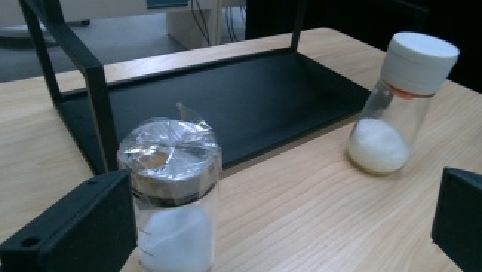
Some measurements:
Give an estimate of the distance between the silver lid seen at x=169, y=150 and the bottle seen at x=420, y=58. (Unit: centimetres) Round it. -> ~21 centimetres
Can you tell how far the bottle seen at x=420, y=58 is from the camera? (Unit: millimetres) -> ~258 millimetres
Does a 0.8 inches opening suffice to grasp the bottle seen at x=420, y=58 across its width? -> no
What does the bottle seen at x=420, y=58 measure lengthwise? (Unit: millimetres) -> ~138 millimetres
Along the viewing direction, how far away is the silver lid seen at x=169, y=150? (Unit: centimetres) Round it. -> ~17 centimetres
